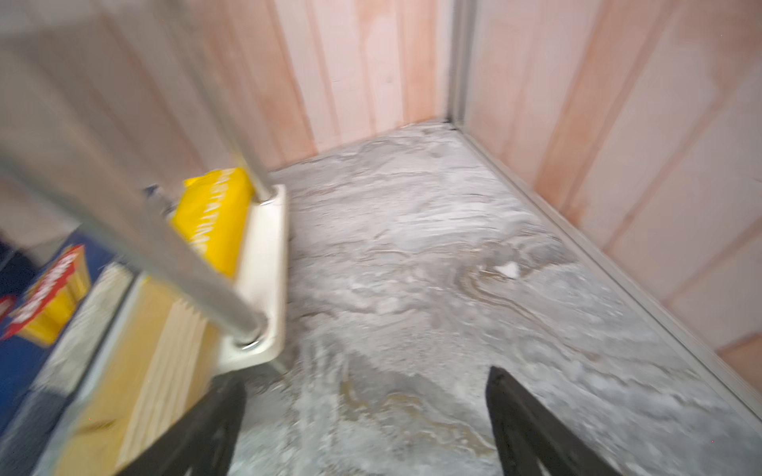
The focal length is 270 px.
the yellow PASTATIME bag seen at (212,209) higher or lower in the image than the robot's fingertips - Higher
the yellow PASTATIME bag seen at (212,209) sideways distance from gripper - Left 14.9 centimeters
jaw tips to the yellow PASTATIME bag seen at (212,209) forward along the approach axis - 19.3 centimeters
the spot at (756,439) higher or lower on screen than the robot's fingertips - Lower
